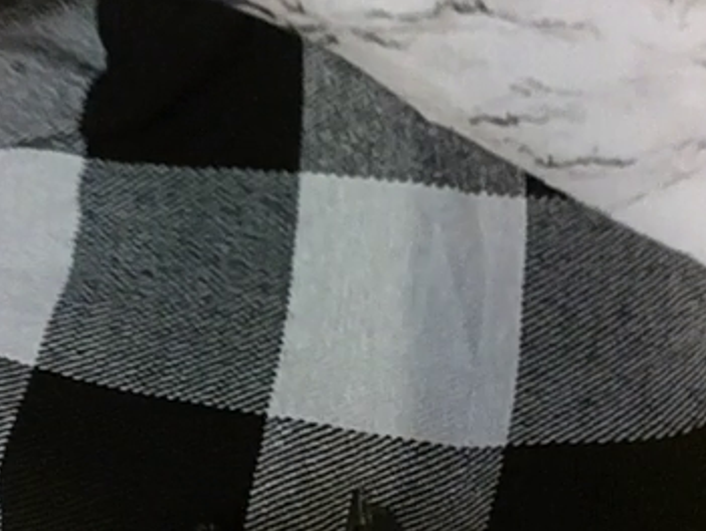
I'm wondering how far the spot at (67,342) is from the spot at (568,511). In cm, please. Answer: 8.2 centimetres
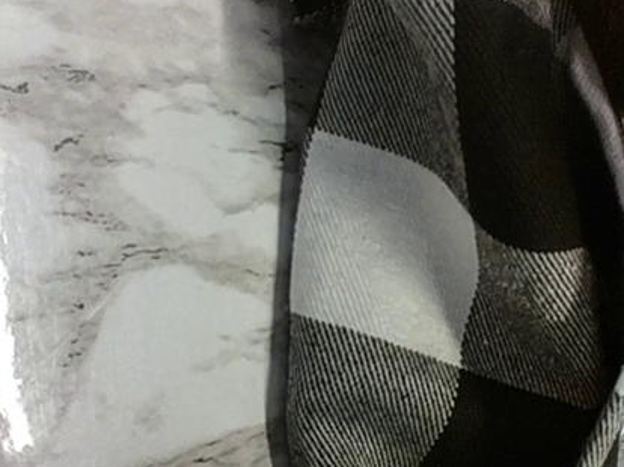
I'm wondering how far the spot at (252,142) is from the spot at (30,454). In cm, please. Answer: 6.6 centimetres
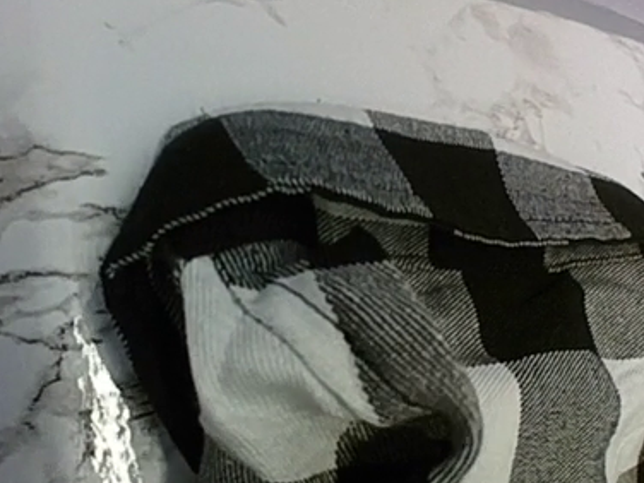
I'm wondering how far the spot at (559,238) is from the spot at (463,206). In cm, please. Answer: 3.2 centimetres
